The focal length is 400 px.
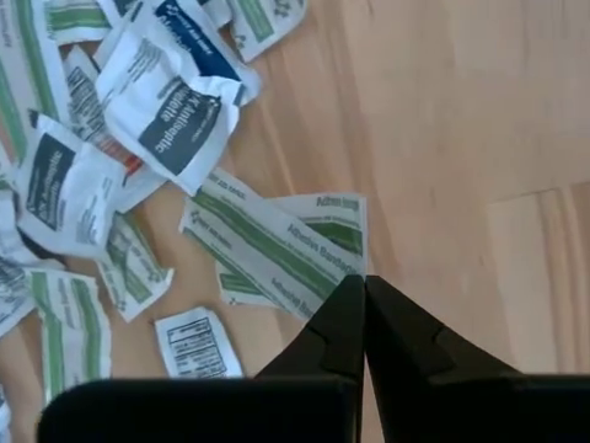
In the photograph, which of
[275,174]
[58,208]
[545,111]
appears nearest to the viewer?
[545,111]

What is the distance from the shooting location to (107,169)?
0.163 m

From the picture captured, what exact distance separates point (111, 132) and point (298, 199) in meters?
0.077

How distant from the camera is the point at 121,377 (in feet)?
0.647

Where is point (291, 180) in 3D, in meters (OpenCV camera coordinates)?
(-0.001, -0.016, 0.152)

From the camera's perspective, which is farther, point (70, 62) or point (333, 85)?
point (70, 62)

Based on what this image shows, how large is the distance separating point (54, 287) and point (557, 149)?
207 mm

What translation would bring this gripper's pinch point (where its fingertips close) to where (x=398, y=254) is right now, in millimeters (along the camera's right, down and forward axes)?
(19, -6, 39)

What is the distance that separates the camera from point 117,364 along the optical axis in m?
0.192

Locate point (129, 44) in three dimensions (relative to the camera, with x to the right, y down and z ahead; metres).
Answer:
(-0.061, -0.065, 0.152)

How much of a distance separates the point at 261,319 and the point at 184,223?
1.98 inches

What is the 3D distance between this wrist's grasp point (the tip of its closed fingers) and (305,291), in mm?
51

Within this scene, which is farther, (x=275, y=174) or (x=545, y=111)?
(x=275, y=174)

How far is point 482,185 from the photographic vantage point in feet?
0.440

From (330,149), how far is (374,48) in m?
0.038

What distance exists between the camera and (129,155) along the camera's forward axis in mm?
161

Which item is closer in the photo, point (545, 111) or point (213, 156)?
point (545, 111)

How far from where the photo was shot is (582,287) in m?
0.131

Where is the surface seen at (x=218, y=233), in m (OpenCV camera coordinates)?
(-0.030, 0.005, 0.164)

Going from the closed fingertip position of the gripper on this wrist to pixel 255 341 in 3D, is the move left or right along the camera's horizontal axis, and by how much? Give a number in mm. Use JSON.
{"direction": "left", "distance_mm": 36}

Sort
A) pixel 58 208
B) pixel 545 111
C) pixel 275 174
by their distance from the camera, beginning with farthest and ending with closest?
pixel 58 208 > pixel 275 174 > pixel 545 111

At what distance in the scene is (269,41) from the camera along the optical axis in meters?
0.142

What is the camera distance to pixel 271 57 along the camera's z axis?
146 mm

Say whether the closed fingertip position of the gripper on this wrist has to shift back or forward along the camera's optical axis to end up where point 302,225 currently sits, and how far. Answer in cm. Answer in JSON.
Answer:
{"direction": "forward", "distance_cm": 4.4}

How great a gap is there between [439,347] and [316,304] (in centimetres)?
9.2

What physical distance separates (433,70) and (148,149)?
10.9cm

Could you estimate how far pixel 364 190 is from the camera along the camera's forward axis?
0.477ft
